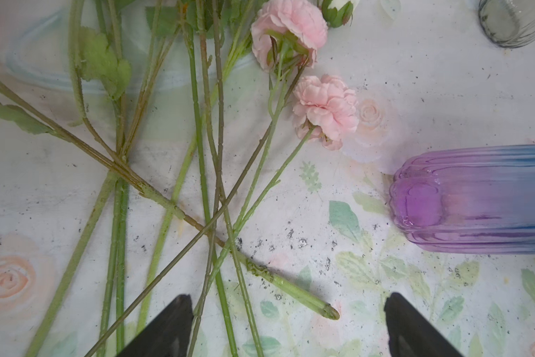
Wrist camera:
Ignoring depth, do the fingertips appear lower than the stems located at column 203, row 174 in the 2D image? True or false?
true
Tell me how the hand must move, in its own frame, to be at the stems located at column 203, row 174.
left by 3.3 inches / down by 0.8 inches / forward by 6.0 inches
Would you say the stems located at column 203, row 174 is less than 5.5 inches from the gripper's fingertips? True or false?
false
